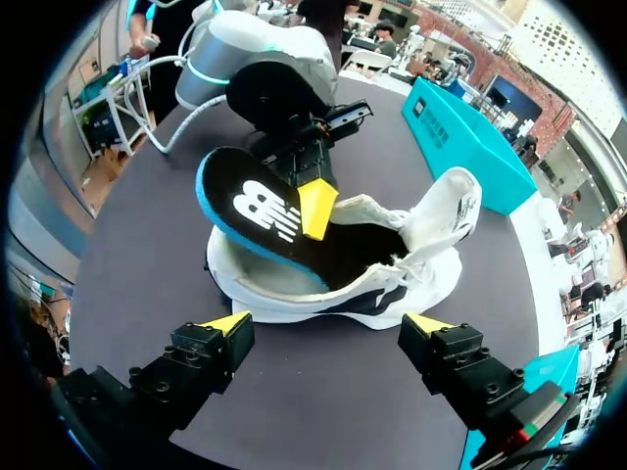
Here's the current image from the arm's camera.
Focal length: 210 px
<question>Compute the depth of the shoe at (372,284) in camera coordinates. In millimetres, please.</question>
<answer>About 143 mm.</answer>
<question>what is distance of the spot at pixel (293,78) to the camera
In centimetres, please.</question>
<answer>12.2 cm or so.</answer>
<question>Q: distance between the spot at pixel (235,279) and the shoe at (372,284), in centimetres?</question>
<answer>I'd say 9.7 cm.</answer>
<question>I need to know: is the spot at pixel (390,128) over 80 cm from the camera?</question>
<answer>no</answer>
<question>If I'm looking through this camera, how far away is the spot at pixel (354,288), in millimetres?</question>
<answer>I'd say 134 mm.</answer>
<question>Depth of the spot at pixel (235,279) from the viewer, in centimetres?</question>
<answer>Looks like 13.0 cm.</answer>
